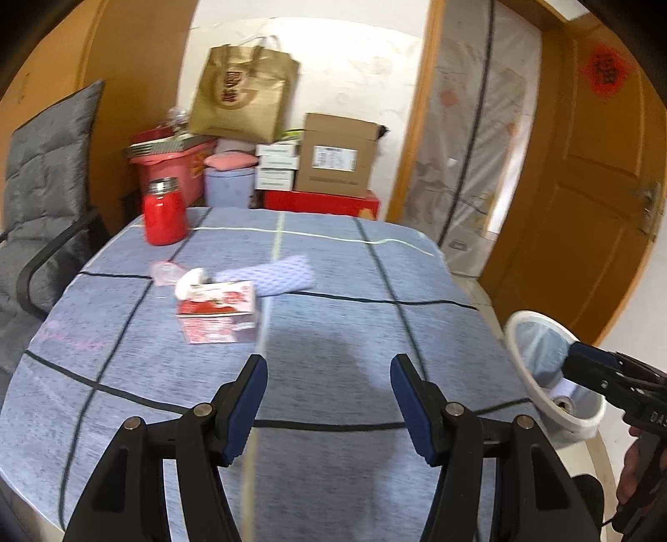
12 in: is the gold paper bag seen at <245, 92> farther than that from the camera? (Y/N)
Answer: Y
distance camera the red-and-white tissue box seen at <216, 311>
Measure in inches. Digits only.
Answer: 8.2
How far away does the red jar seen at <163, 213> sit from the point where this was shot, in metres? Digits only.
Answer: 0.328
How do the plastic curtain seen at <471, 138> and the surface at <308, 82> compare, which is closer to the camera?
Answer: surface at <308, 82>
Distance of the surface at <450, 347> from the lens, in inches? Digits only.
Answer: 10.4
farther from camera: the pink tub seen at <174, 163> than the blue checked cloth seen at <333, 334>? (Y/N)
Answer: Y
